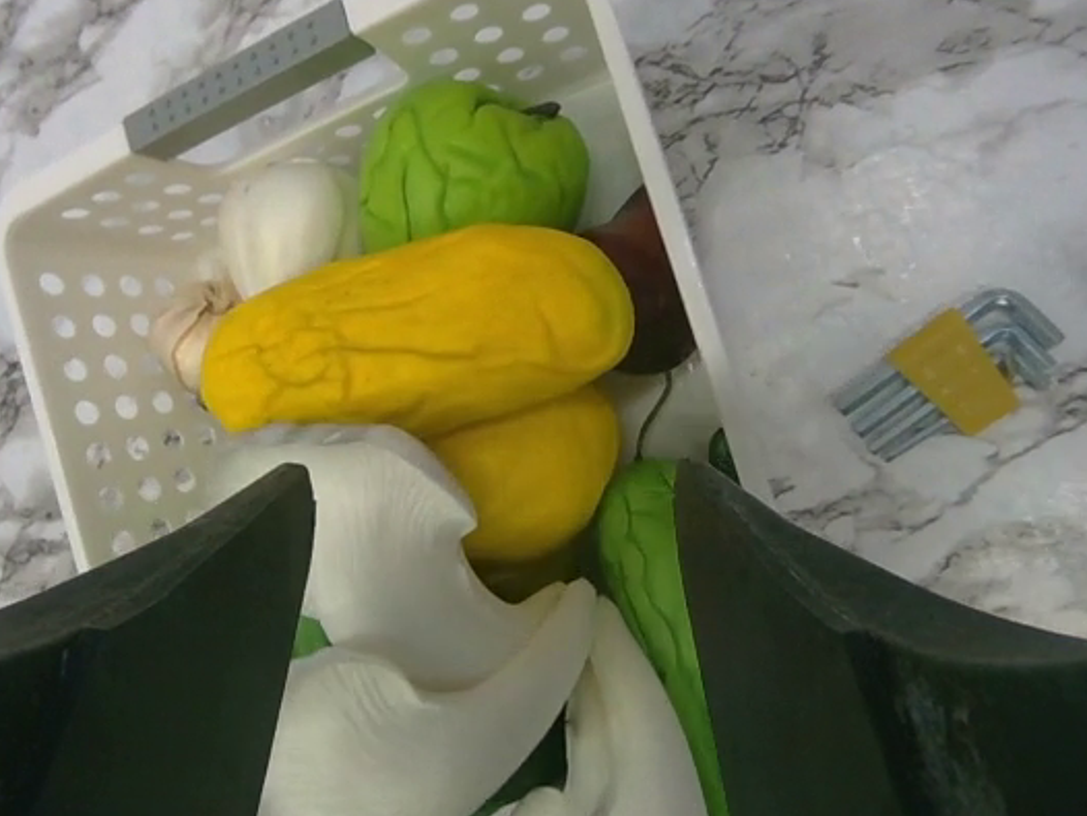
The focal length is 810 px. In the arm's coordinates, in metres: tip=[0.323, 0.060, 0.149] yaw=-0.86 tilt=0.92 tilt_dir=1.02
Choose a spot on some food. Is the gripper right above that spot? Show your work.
Food: at (416, 339)
Spot straight below the gripper: (620, 438)
Offset right in the image: about -0.033 m
Offset up in the image: about 0.028 m
Image right, in the arm's axes = (cos(yaw), sin(yaw)) = (cos(-0.86), sin(-0.86)) = (0.652, -0.758)
Image up, in the arm's axes = (-sin(yaw), cos(yaw)) = (0.758, 0.652)
Move = offset right * image right + offset up * image up = -0.033 * (0.652, -0.758) + 0.028 * (0.758, 0.652) = (0.000, 0.043) m
New position = tip + move = (0.323, 0.060) + (0.000, 0.043) = (0.323, 0.103) m
Length of the move = sqrt(0.000^2 + 0.043^2) = 0.043 m
Lined up (within 0.02 m)? 0.043 >= 0.02, so no
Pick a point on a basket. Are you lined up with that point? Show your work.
Basket: at (65, 288)
Spot straight below the gripper: (620, 438)
Offset right in the image: about -0.183 m
Offset up in the image: about 0.049 m
Image right, in the arm's axes = (cos(yaw), sin(yaw)) = (cos(-0.86), sin(-0.86)) = (0.652, -0.758)
Image up, in the arm's axes = (-sin(yaw), cos(yaw)) = (0.758, 0.652)
Move = offset right * image right + offset up * image up = -0.183 * (0.652, -0.758) + 0.049 * (0.758, 0.652) = (-0.082, 0.171) m
New position = tip + move = (0.323, 0.060) + (-0.082, 0.171) = (0.241, 0.231) m
Length of the move = sqrt((-0.082)^2 + 0.171^2) = 0.190 m
Lined up (within 0.02 m)? 0.190 >= 0.02, so no
